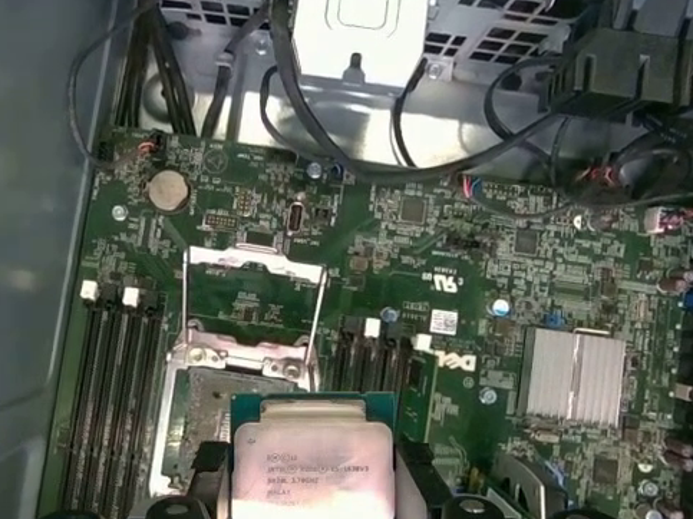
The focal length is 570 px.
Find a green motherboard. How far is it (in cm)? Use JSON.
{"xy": [475, 290], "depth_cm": 28.2}
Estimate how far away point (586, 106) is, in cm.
22.8
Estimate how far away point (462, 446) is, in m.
0.277
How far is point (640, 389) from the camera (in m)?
0.277
